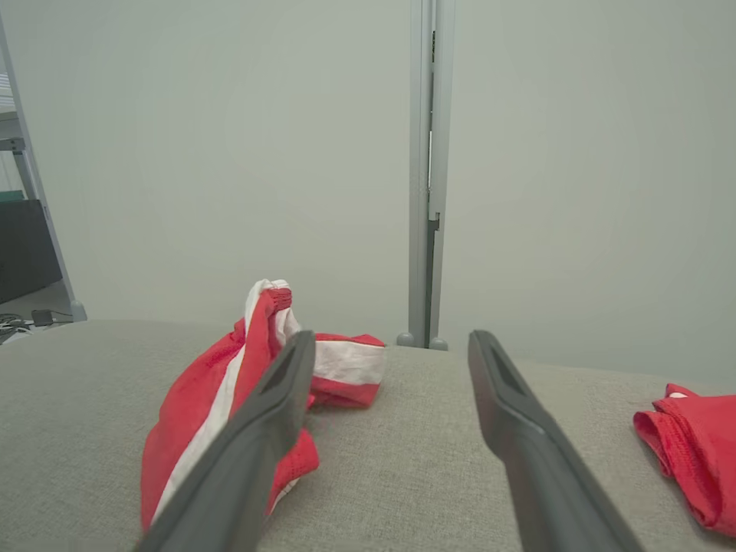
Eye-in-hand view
[request] Is the point at (x=26, y=376) at a shallower depth than the point at (x=334, y=518)? (Y/N)
[reply] N.
[request] Check if the point at (x=615, y=386) is closer to camera than the point at (x=231, y=305). (Y/N)
[reply] Y.
[request] How far is the point at (x=646, y=404) from the point at (x=334, y=518)? [centimetres]
[reply] About 31.6 cm apart.
[request] Between the point at (x=646, y=404) and the point at (x=418, y=329), which is nearer the lens?
[reply] The point at (x=646, y=404) is the nearer one.
[request] Kindly provide the distance between the point at (x=258, y=512) and the point at (x=615, y=386). [centimetres]
[reply] They're about 42.9 cm apart.
